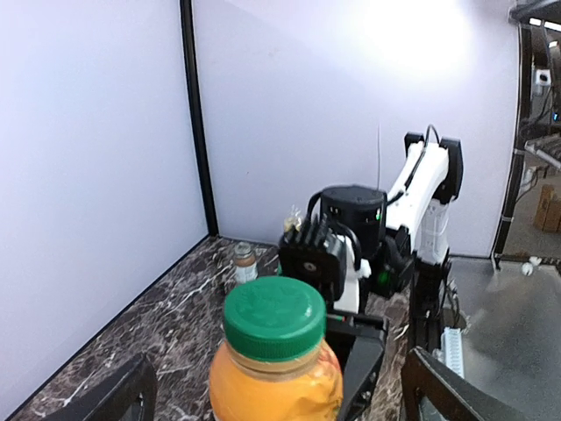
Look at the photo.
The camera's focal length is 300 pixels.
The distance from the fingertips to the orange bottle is 1 cm.
